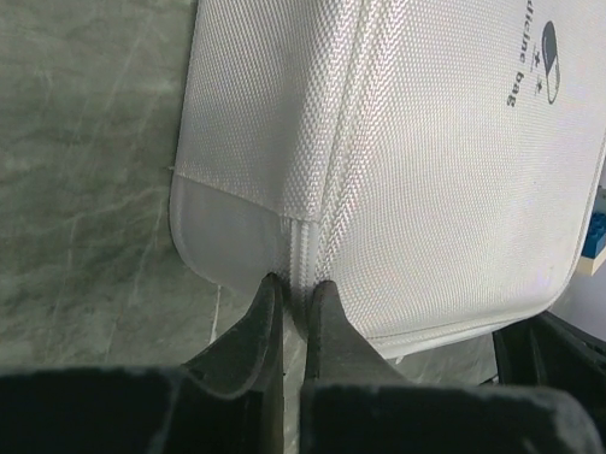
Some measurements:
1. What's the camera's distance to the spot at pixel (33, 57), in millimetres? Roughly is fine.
155mm
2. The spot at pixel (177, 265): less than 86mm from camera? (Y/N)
N
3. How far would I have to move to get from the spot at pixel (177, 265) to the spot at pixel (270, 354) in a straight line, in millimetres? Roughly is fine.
132mm
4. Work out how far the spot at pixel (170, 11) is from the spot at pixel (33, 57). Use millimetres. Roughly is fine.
52mm
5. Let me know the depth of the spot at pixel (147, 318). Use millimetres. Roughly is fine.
207mm
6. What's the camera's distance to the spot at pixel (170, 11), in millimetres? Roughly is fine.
181mm
